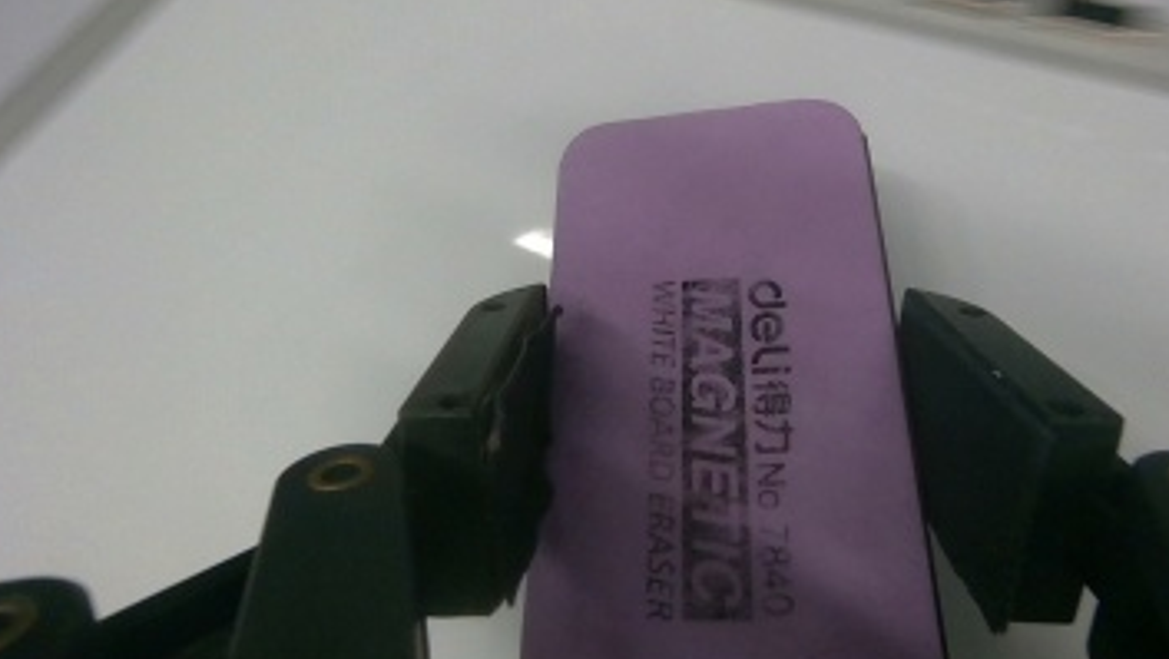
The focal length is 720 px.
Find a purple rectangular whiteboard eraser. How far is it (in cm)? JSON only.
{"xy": [733, 584], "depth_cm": 7.8}
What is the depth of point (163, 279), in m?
0.163
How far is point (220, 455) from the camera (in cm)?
14.1
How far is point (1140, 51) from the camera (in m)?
0.146
